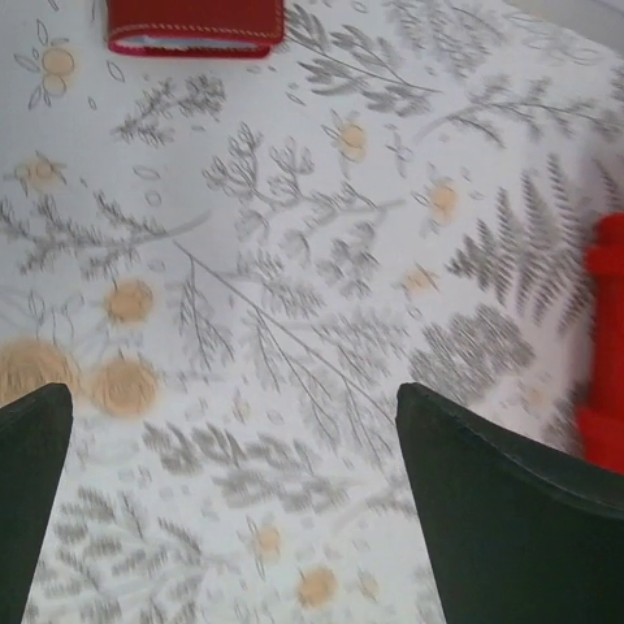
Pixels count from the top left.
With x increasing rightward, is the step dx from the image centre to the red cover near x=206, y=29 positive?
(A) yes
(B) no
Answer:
(B) no
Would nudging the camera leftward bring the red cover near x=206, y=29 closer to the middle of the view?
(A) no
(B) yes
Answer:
(B) yes
